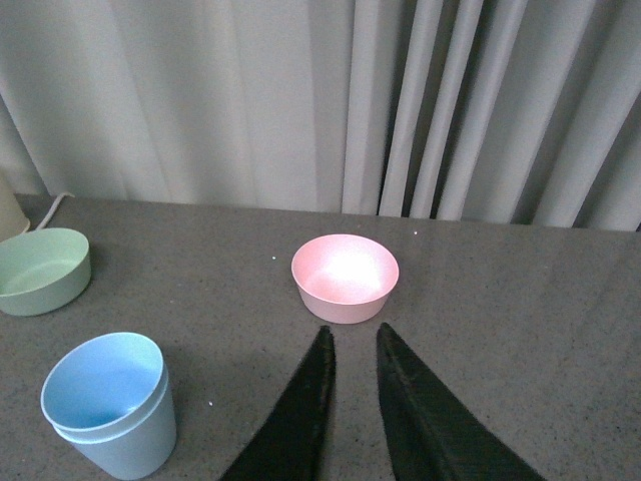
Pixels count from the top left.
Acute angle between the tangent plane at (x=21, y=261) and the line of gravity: 20 degrees
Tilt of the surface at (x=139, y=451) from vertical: 6 degrees
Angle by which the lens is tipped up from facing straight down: 55 degrees
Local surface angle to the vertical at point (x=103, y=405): 12 degrees
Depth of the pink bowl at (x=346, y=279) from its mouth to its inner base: 4 cm
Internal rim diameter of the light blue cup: 7 cm
